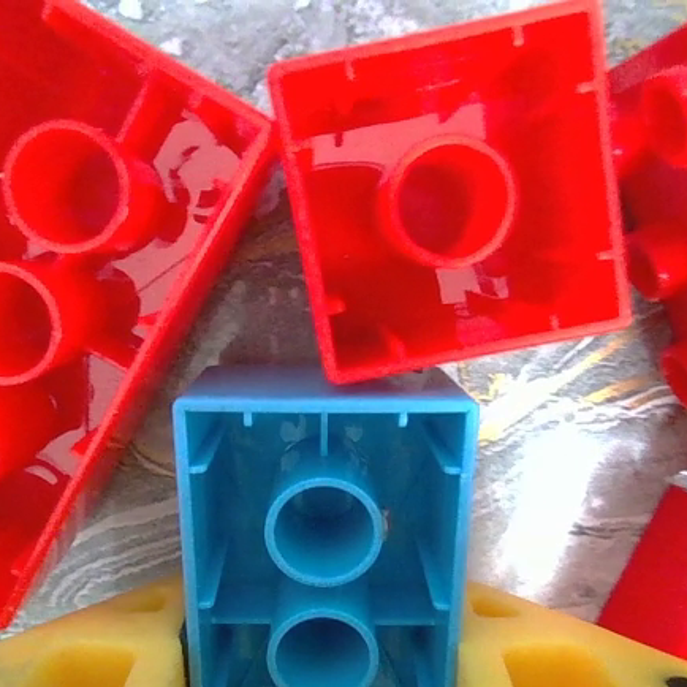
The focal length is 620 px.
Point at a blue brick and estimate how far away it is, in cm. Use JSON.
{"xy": [282, 645], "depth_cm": 7.5}
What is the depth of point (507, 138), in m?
0.074
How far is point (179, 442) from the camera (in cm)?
6.5
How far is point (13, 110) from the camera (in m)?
0.069
